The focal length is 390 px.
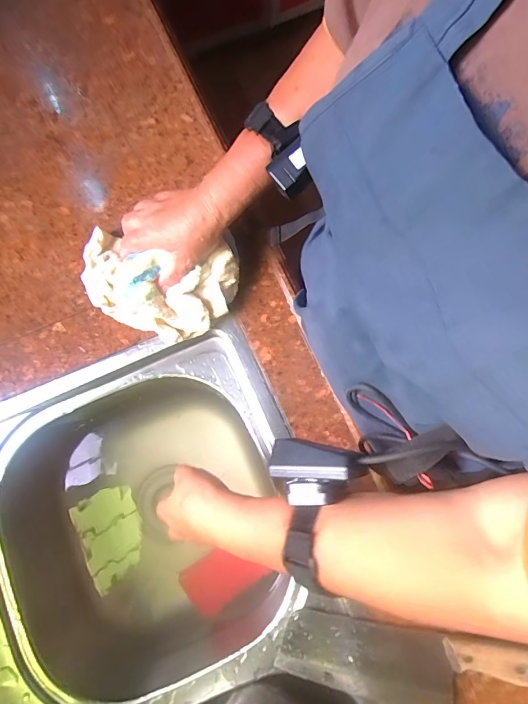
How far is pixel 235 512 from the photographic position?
0.31 m

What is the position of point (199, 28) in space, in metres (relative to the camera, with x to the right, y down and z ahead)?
(-0.190, -0.955, 1.158)

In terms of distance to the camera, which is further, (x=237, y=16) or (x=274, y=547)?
(x=237, y=16)

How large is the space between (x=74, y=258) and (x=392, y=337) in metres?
0.43

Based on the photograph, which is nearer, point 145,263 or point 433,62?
point 433,62

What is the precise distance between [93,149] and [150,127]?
0.266ft

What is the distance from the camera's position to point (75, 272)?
48.8cm

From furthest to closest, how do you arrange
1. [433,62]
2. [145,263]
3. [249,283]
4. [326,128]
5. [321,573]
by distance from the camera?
1. [249,283]
2. [145,263]
3. [321,573]
4. [326,128]
5. [433,62]

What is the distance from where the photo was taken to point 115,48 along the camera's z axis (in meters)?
0.53

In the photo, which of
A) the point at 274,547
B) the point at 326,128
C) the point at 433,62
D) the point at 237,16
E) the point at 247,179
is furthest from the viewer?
the point at 237,16

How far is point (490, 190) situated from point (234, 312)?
34.6cm

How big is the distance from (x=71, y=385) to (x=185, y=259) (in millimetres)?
206

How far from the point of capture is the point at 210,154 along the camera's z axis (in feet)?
1.73

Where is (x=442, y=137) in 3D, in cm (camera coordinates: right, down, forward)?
(7.7, -9.2, 16.9)

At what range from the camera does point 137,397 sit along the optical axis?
0.52 meters

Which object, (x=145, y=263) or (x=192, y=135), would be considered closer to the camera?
(x=145, y=263)

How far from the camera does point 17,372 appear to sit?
460 mm

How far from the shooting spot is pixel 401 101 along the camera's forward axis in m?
0.18

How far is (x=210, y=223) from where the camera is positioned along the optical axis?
1.293 feet

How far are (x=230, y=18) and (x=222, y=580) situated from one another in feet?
4.90

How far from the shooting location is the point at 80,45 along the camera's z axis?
0.55 metres

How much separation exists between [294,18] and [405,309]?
160.8 cm

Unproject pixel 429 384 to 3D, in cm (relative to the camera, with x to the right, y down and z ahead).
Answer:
(7.8, 1.6, 18.6)
